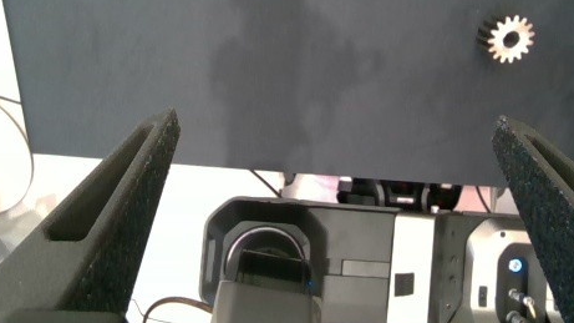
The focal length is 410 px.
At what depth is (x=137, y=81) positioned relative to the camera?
38.7 centimetres

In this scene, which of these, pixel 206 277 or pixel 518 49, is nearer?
pixel 518 49

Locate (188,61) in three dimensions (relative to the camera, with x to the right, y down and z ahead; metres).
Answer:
(-0.092, -0.094, 0.378)

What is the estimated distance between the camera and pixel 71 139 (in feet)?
1.36

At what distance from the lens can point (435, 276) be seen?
52.4cm

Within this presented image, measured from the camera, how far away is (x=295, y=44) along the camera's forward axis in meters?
0.37

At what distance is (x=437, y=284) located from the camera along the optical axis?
20.86 inches

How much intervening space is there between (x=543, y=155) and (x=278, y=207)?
0.40 meters

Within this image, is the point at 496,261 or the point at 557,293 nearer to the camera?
the point at 557,293

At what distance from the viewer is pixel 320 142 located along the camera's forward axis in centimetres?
41.8

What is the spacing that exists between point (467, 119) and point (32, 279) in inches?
16.17

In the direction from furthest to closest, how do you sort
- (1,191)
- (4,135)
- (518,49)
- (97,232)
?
(1,191), (4,135), (518,49), (97,232)

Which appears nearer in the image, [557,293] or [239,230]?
[557,293]

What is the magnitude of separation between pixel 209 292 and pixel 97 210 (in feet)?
1.44

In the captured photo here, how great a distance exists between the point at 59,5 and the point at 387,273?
453 mm

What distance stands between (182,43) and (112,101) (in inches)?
3.63

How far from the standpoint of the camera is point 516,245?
0.53 metres

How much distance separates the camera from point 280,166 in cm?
43.1

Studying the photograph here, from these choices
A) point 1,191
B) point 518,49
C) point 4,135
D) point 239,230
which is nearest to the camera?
point 518,49

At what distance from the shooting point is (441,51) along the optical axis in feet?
1.23

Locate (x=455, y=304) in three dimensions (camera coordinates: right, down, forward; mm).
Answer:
(223, 189, 536)

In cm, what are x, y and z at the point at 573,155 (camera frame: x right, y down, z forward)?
(31.4, -0.7, 42.8)

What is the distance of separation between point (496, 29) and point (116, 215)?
36.6 cm
